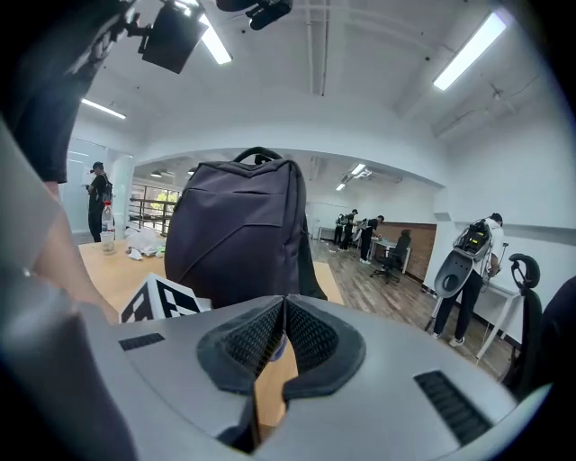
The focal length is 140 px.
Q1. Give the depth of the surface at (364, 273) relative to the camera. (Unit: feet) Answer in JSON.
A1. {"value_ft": 9.5}

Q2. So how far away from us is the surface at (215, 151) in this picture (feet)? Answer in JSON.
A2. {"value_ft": 8.2}

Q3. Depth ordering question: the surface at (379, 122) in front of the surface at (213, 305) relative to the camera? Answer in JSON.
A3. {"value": false}

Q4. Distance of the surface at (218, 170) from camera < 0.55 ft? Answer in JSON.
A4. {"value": false}

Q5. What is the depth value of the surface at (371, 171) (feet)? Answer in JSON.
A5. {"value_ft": 11.5}

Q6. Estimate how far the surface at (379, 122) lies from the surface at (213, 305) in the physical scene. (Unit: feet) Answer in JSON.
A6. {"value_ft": 10.4}

